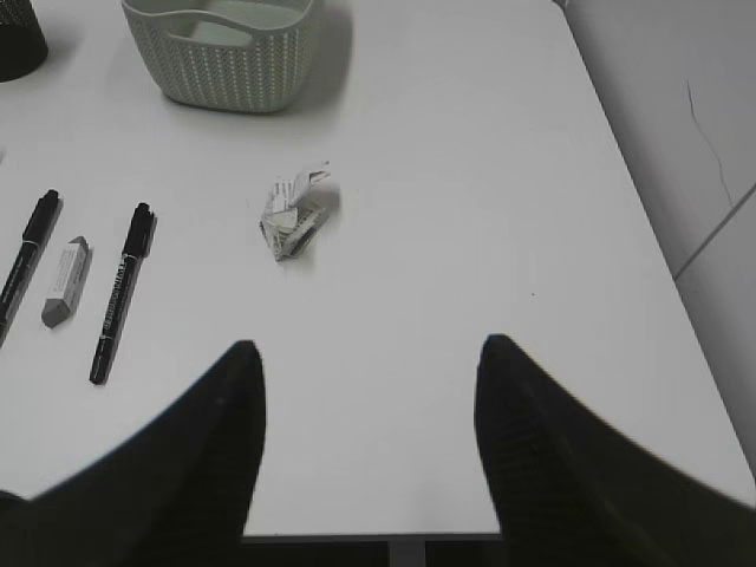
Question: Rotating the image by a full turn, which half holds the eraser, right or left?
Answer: Left.

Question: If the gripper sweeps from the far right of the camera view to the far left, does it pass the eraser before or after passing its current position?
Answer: After.

